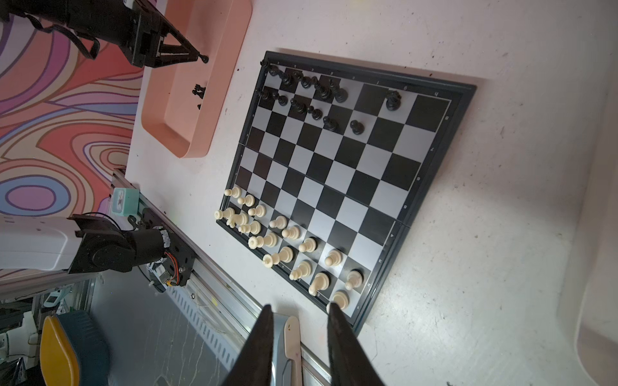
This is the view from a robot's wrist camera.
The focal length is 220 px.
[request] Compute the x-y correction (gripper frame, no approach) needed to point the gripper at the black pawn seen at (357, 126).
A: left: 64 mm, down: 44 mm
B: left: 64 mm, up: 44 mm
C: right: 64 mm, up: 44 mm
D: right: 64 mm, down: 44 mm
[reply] C
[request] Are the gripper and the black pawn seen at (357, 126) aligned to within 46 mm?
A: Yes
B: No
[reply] B
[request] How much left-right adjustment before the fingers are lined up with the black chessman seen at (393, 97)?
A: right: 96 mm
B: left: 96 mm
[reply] A
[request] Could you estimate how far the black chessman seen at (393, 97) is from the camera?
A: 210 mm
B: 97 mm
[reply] A
